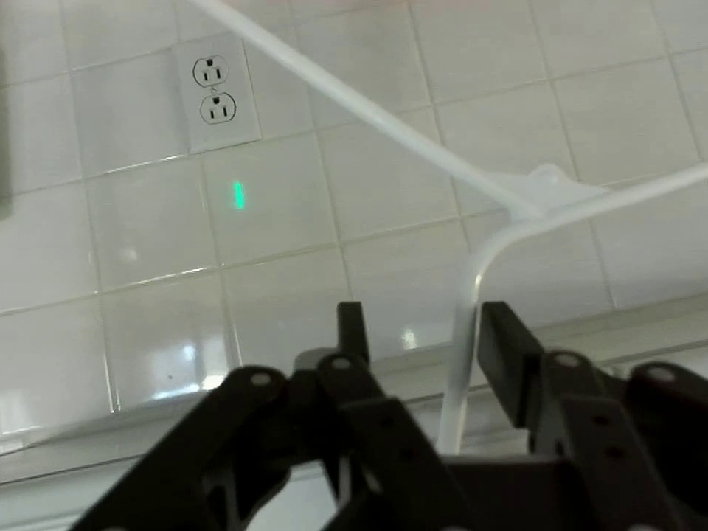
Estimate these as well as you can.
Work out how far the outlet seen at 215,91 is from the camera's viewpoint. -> 54.8 cm.
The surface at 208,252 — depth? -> 52.5 cm.
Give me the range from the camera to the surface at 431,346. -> 51.4 cm.
